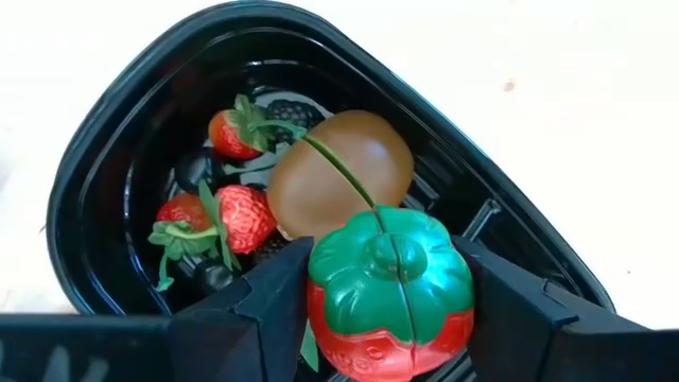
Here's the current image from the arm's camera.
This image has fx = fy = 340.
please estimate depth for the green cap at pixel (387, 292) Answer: 7.7 centimetres
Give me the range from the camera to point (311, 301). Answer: 8.4 centimetres
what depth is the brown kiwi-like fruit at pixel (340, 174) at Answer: 13.9 centimetres
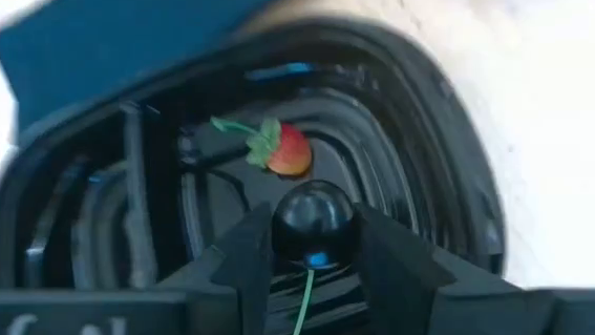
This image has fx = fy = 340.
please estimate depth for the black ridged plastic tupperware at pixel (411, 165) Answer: 15.1 centimetres
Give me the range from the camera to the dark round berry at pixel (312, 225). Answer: 9.2 centimetres
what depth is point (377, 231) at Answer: 8.2 centimetres
